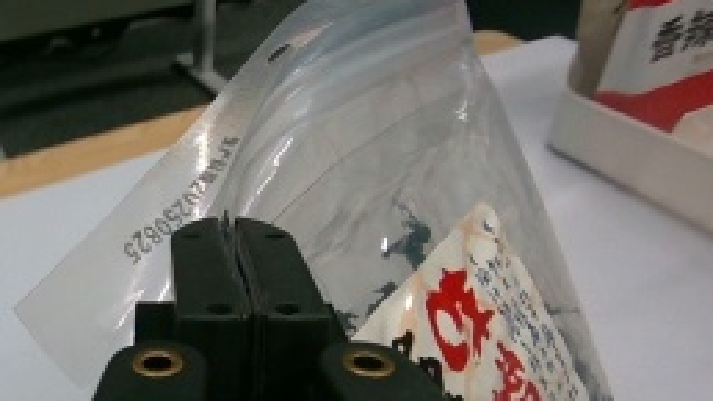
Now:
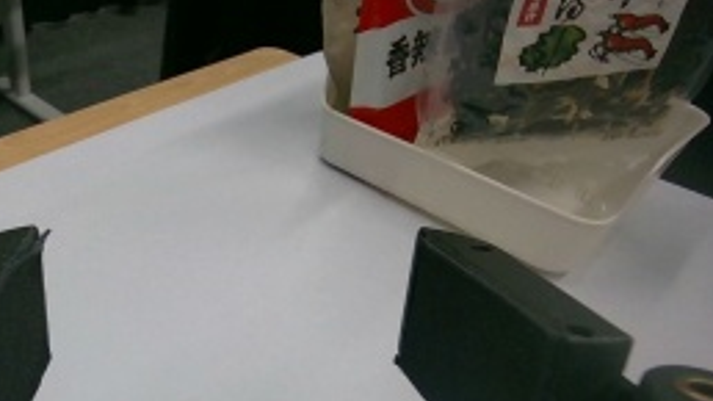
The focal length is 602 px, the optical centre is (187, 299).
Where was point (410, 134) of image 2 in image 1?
[668, 123]
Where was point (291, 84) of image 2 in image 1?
[515, 69]
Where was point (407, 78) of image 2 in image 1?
[673, 63]
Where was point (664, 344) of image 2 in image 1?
out of view
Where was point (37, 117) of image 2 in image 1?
[214, 94]
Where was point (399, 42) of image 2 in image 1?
[672, 23]
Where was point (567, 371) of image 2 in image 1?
on the gripper
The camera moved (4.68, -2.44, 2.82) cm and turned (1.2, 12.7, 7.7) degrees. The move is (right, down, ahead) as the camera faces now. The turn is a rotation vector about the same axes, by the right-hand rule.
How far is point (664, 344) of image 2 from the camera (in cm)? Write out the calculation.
Match in image 1: out of view, so can't triangulate
Depth ≈ 37.2 cm
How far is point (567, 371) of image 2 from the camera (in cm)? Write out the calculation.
Match in image 1: it moves with the camera, so can't triangulate
Depth ≈ 7.5 cm
